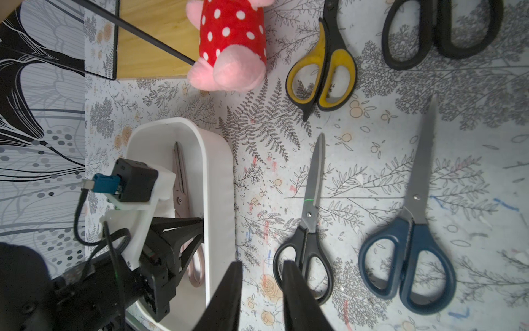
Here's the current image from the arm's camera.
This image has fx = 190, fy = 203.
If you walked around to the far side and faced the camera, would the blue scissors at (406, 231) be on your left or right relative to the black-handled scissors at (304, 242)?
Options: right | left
left
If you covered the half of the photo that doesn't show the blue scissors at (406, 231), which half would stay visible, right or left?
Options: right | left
right
